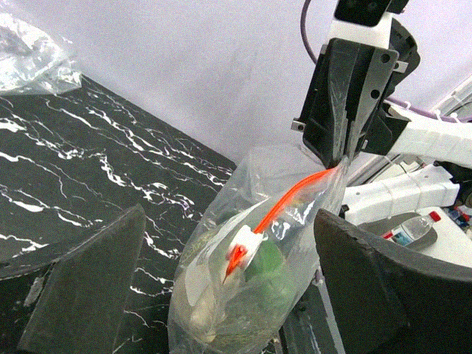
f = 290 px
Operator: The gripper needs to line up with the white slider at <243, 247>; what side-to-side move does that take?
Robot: Right: 0.9 cm.
